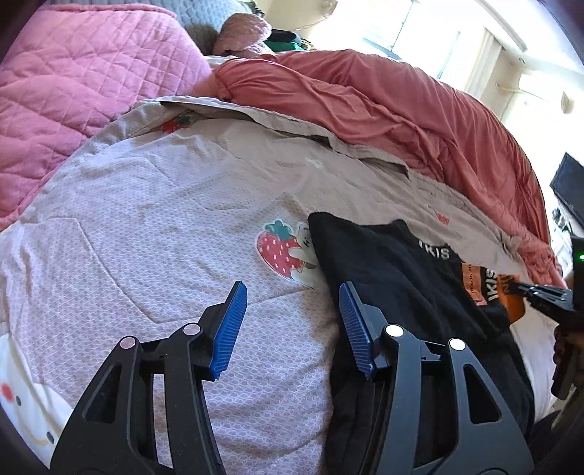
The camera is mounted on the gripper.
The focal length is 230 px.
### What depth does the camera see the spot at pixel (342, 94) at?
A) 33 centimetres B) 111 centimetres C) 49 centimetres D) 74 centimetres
C

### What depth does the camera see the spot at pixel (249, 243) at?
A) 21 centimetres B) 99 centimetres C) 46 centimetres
A

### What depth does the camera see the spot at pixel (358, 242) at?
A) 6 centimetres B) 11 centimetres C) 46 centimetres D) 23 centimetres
D

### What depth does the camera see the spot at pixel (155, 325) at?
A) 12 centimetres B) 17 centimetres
A

